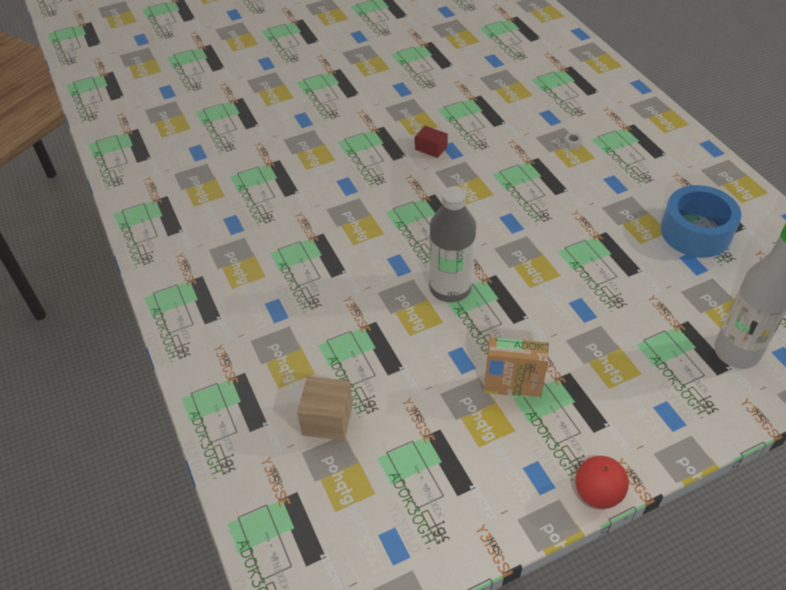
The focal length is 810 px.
(1) What's the distance between the box seen at <516, 367> and the spot at pixel <767, 164>?
(a) 247.3 centimetres (b) 166.9 centimetres (c) 112.6 centimetres
Solution: (b) 166.9 centimetres
(2) What's the distance between the bottle seen at <451, 248> and the nut seen at <572, 140>?
(a) 42.5 centimetres (b) 14.7 centimetres (c) 25.0 centimetres (d) 8.6 centimetres
Solution: (a) 42.5 centimetres
(3) What's the distance between the spot at pixel <780, 223> and the cube seen at <325, 408>?
(a) 75.3 centimetres (b) 52.0 centimetres (c) 108.9 centimetres
Solution: (a) 75.3 centimetres
(4) What's the distance between the spot at pixel <341, 439> and the spot at pixel <447, 296>?
(a) 5.4 centimetres (b) 11.9 centimetres (c) 26.0 centimetres (d) 2.5 centimetres
Solution: (c) 26.0 centimetres
(5) What's the distance between the spot at pixel <748, 353> and the spot at pixel <698, 496>?
(a) 334.9 centimetres (b) 156.9 centimetres (c) 73.5 centimetres
Solution: (c) 73.5 centimetres
(6) Tell me the distance from the viewpoint to the cube seen at <325, 408>.
(a) 56.7 centimetres (b) 97.6 centimetres (c) 19.2 centimetres (d) 33.0 centimetres
Solution: (b) 97.6 centimetres
